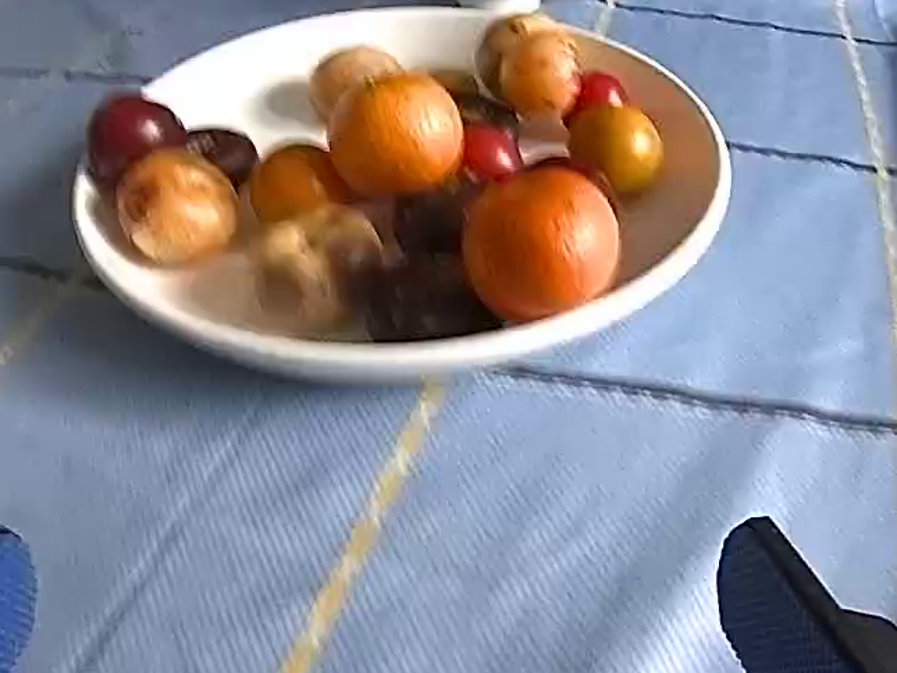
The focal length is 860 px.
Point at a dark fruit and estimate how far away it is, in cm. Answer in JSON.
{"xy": [131, 128], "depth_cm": 32.3}
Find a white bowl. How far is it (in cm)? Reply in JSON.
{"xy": [246, 84], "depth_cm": 40.7}
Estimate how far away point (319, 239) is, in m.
0.278
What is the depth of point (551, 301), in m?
0.235
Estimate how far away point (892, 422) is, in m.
0.243
